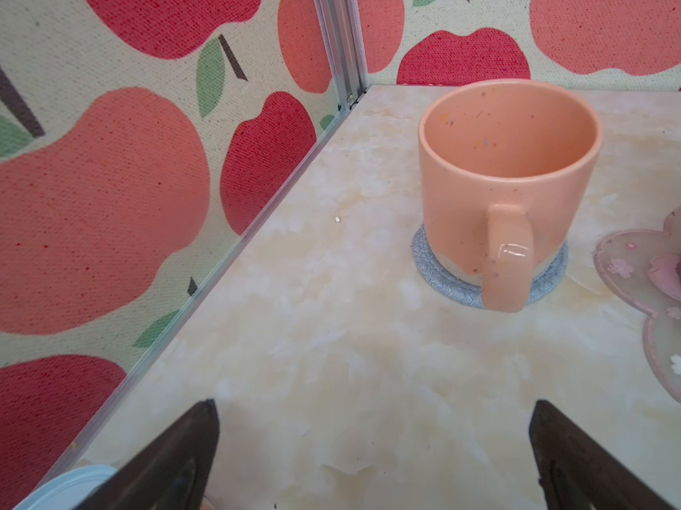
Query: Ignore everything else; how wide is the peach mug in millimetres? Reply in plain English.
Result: Around 82mm across.
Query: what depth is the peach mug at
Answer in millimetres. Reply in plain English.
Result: It's roughly 211mm from the lens.
